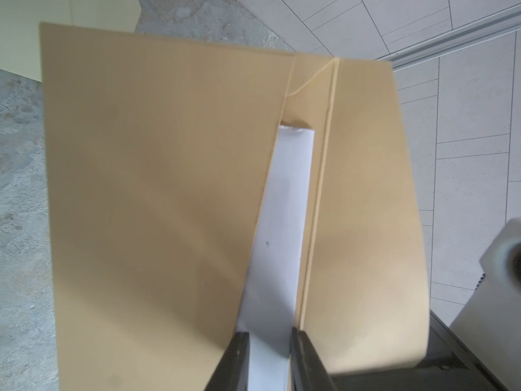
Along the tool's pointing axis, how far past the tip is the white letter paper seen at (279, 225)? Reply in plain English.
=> The axial distance from the jaws to the white letter paper seen at (279, 225) is 0.5 in.
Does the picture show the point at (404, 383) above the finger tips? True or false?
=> False.
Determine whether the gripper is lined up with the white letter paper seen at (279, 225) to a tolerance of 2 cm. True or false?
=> false
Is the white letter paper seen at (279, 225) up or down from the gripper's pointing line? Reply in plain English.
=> For pointing at the white letter paper seen at (279, 225), the required vertical shift in the gripper's frame is up.
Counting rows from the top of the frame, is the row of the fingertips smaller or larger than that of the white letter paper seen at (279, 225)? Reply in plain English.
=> The row number is larger for the fingertips.
